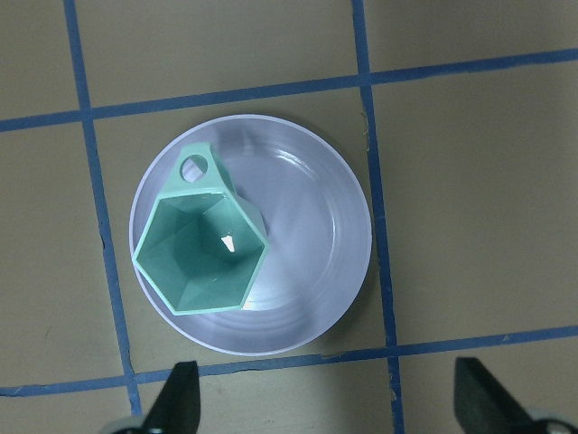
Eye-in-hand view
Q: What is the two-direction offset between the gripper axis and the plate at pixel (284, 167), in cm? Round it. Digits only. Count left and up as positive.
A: +2, +8
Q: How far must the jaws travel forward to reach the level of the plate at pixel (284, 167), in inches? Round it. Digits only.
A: 8
